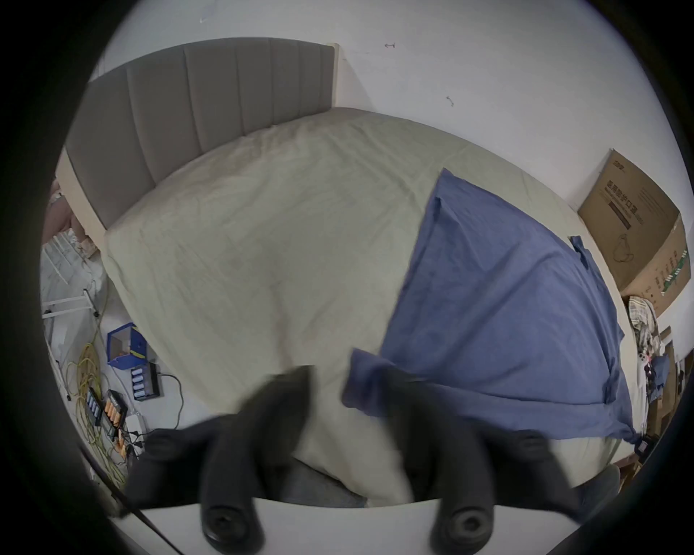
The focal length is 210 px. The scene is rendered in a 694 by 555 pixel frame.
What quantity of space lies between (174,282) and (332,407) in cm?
21.2

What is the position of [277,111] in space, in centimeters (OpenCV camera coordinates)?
(-25.3, -60.4, 55.2)

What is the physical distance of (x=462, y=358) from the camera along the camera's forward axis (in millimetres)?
166

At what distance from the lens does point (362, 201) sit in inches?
11.34

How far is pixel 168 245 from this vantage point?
0.208m

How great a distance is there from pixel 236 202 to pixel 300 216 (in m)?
0.114

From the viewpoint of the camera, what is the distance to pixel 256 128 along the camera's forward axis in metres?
0.518

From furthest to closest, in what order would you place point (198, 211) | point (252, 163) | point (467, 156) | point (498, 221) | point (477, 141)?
point (477, 141) > point (467, 156) > point (252, 163) > point (498, 221) > point (198, 211)

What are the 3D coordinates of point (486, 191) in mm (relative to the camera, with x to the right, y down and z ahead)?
(314, -197, 369)

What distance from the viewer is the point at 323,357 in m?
0.157

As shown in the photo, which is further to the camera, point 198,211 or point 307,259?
point 198,211

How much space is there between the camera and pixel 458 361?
0.164 meters

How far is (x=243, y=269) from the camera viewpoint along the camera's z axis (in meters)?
0.199

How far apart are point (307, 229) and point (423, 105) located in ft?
3.269

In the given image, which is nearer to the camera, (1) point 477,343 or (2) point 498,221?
(1) point 477,343

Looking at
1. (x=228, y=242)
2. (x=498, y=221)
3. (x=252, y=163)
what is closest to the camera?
(x=228, y=242)

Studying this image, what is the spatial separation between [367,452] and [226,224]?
0.293 metres

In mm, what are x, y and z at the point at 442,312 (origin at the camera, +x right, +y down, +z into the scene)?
(97, 35, 193)

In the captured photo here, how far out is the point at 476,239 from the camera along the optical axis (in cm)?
26.2

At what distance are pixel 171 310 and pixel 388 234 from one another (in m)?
0.267

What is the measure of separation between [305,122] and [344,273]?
67.6 centimetres

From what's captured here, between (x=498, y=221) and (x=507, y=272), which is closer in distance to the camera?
(x=507, y=272)

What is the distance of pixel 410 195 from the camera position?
31.3 cm
